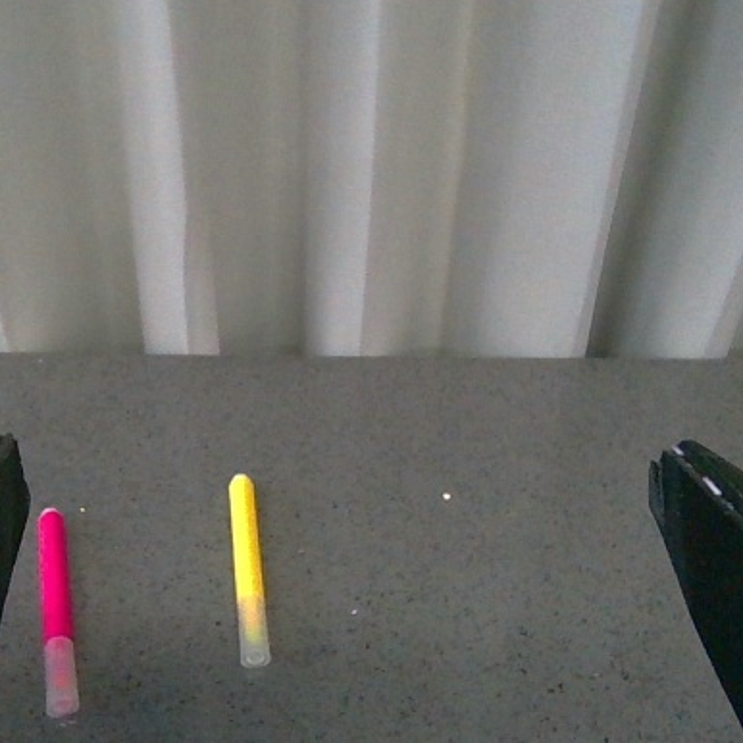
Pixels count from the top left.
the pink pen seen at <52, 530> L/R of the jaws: left
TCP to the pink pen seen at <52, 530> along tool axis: 10.1 inches
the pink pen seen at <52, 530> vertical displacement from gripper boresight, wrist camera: 11.5 inches down
